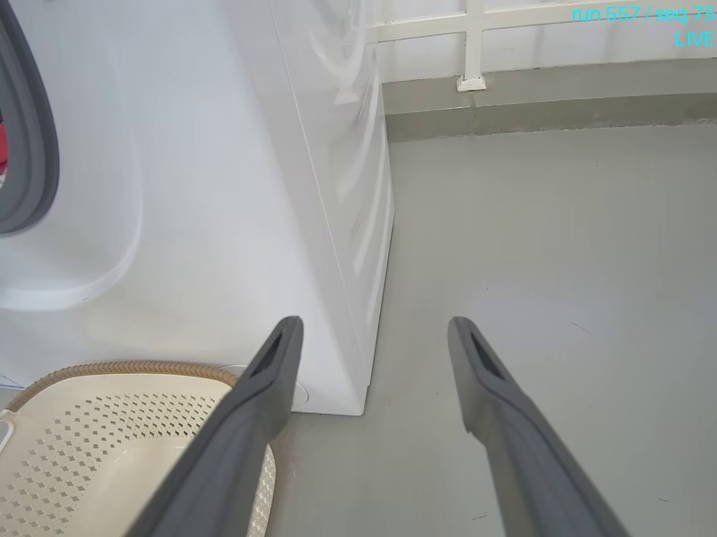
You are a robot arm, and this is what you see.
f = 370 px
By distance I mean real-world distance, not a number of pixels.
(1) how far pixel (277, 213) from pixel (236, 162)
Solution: 3.7 centimeters
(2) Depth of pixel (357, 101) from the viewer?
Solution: 37.1 centimeters
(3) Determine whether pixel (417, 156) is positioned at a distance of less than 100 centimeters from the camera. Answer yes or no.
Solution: yes
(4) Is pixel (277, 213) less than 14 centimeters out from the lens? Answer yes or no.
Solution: no
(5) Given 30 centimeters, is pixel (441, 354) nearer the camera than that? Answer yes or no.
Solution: no
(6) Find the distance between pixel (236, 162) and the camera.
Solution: 19.4 centimeters
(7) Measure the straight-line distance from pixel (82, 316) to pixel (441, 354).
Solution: 38.9 centimeters
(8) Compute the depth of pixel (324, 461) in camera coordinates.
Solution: 40.5 centimeters
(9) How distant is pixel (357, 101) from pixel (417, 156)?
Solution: 44.7 centimeters
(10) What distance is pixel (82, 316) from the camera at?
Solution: 33.4 centimeters
